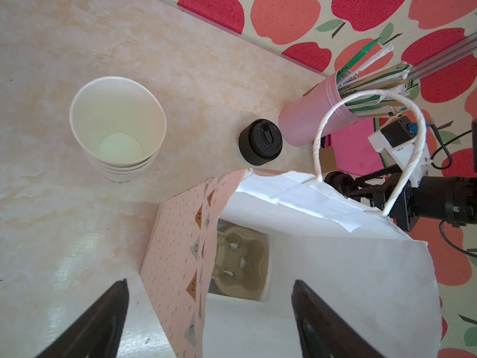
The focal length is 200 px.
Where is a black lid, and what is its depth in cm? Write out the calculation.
Position in the image: (260, 136)
Edges: (240, 152), (280, 132)
Apparent span = √((280 - 240)² + (152 - 132)²) = 45 px
Real span ≈ 9.0 cm
Depth = focal length · real span / apparent span = 200 · 9.0 / 45 = 40.0 cm
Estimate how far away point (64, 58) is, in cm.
33.9
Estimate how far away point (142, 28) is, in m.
0.413
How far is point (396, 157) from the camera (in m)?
0.280
